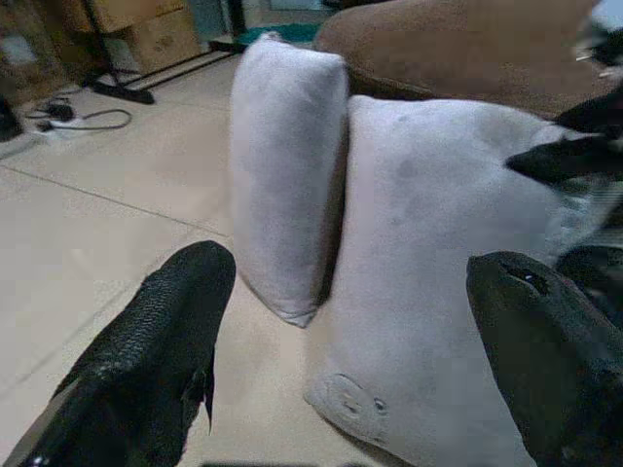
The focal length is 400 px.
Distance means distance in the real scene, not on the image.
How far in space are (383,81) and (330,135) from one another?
0.307 feet

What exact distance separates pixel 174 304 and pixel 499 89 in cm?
43.9

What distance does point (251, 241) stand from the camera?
64.9cm

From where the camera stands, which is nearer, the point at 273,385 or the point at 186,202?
the point at 273,385

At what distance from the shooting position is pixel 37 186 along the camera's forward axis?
3.465 ft

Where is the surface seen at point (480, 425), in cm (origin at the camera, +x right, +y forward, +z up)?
(15.8, 38.8, -18.8)

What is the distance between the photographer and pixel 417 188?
38.0 centimetres

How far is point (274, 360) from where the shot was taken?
0.61 meters

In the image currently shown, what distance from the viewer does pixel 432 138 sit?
381 mm

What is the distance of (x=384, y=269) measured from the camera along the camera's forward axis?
405 millimetres

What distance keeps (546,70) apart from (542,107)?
39 millimetres

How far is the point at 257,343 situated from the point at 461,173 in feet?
1.39

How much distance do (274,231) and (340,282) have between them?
0.17 metres

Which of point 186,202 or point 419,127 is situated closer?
point 419,127

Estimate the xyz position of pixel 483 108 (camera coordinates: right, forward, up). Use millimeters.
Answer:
(154, 372, 117)

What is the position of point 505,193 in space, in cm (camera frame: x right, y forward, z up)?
(16.0, 33.9, 3.4)

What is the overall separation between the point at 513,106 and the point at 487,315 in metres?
0.39

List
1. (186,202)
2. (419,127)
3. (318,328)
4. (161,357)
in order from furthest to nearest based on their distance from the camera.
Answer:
(186,202), (318,328), (419,127), (161,357)

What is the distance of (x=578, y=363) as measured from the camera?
63mm

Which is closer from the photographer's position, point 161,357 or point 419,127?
point 161,357

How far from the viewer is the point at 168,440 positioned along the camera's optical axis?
6.6 centimetres

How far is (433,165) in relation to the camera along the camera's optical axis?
0.37 m

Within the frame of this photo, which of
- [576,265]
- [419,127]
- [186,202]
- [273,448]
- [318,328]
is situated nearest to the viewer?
[576,265]
